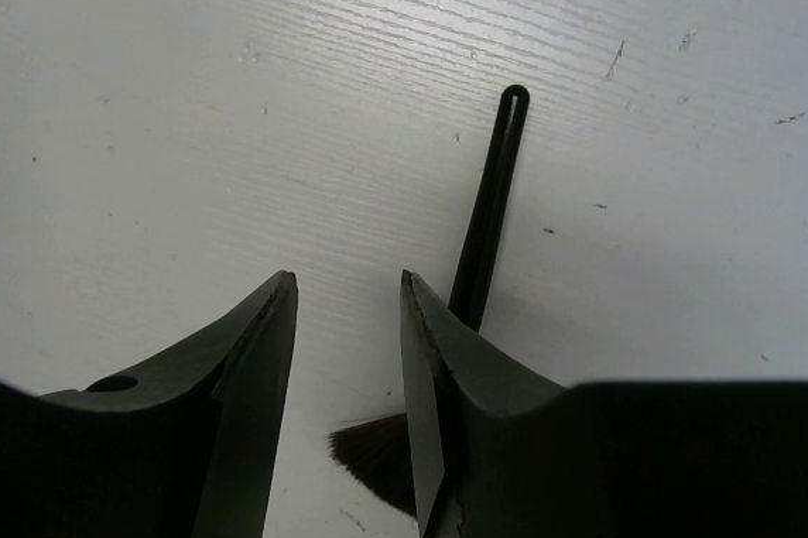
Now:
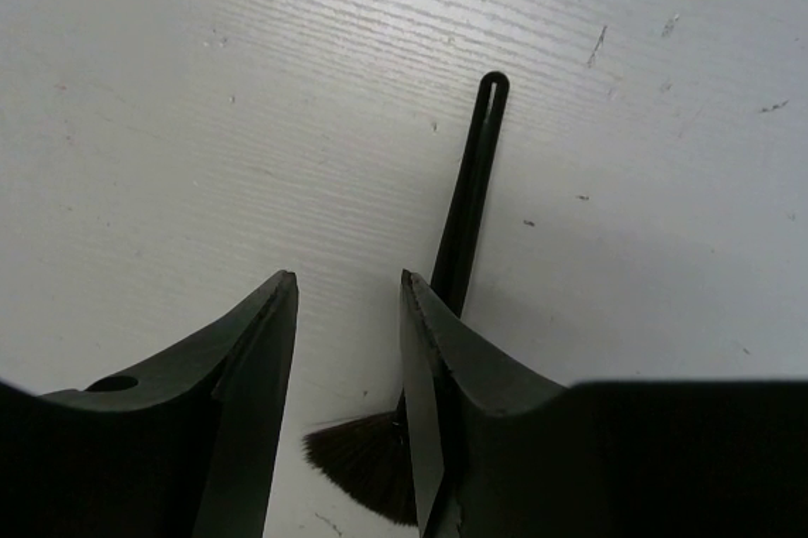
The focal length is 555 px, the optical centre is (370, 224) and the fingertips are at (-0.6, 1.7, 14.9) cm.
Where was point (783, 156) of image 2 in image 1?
[800, 166]
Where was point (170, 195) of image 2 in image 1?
[205, 202]
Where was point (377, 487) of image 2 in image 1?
[398, 485]
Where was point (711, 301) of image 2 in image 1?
[728, 308]
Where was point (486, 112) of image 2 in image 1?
[507, 124]
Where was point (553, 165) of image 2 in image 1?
[572, 175]
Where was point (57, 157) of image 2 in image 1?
[99, 166]
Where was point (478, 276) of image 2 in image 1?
[498, 282]
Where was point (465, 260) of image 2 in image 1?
[486, 267]
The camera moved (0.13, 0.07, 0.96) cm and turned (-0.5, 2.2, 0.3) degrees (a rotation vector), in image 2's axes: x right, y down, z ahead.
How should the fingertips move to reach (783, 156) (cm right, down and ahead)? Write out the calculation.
Same point in image 1: (800, 166)
Lens distortion: small
With the camera's turn undone = (800, 166) rotated by (0.5, -2.2, -0.3) degrees = (767, 161)
Disparity in x = 767 − 783 = -16 px
Pixels from centre = 767 − 370 = 397 px
Depth = (focal length × move right − pixels from centre × move ahead) / disparity = (555 × 0.13 − 397 × 0.96) / (-16) = (72.15 − 381.12) / (-16) = -308.97 / (-16) = 19.3 cm
Right of the camera ≈ 14.6 cm
Down from the camera ≈ -2.4 cm
From the fingertips = (right, down, depth) − fingertips = (14.6, -2.4, 19.3) − (-0.6, 1.7, 14.9) = (15.2, -4.1, 4.4) cm
Between the fingers? no
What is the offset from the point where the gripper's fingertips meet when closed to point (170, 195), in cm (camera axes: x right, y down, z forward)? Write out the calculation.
Same point in image 1: (205, 202)
Lens distortion: small, but there's too little parallax to triangulate reliably
Depth by eye ≈ 23.5 cm
Right of the camera = (x − centre x) × depth / focal length = (170 − 370) × 23.5 / 555 = -8.5 cm
Down from the camera = (y − centre y) × depth / focal length = (195 − 224) × 23.5 / 555 = -1.2 cm
From the fingertips = (right, down, depth) − fingertips = (-8.5, -1.2, 23.5) − (-0.6, 1.7, 14.9) = (-7.9, -2.9, 8.6) cm
Between the fingers? no
